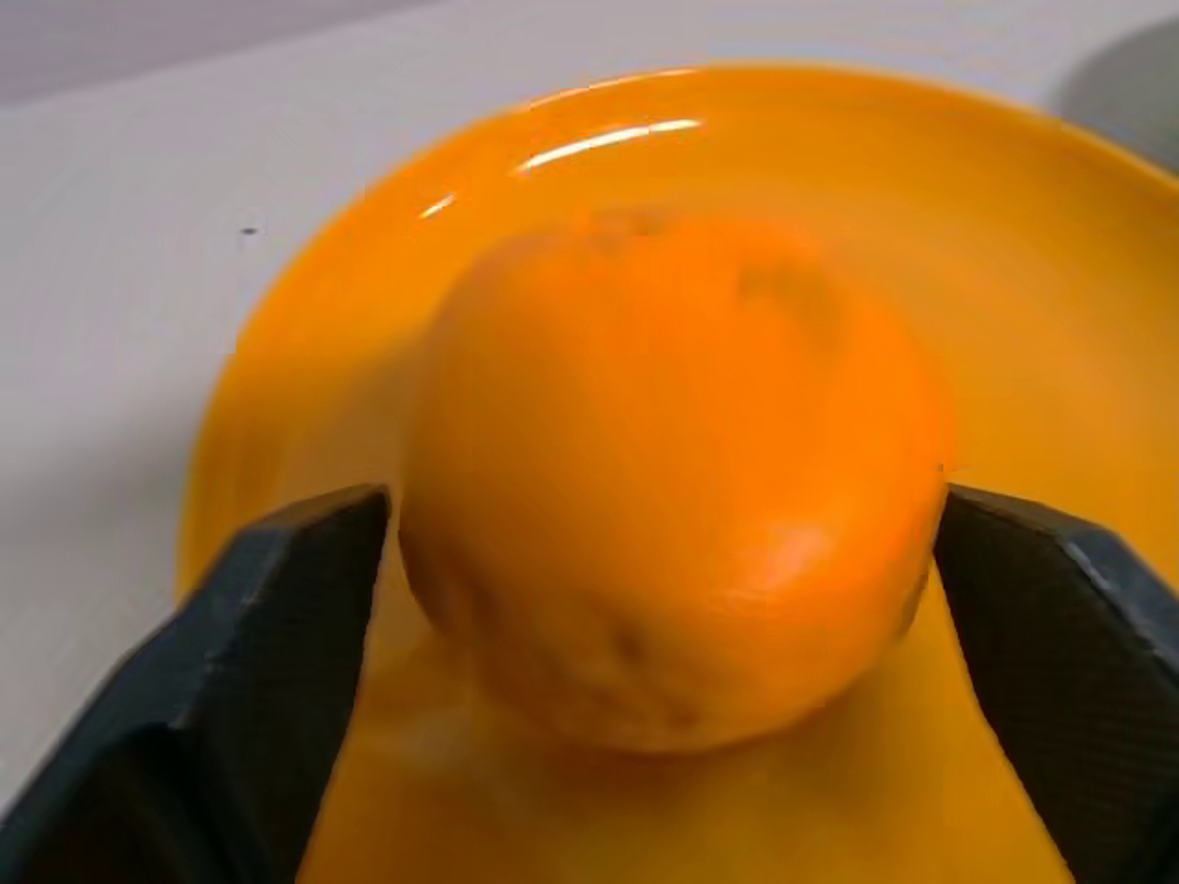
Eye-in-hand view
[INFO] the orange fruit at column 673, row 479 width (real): 64 mm.
